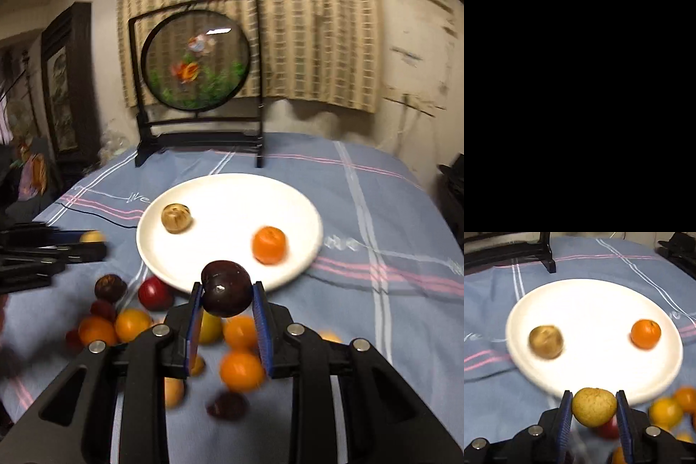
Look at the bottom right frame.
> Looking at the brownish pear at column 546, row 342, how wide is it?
To fit around the brownish pear at column 546, row 342, the fingers should spread 4.3 cm.
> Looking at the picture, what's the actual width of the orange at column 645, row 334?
The true width of the orange at column 645, row 334 is 4.4 cm.
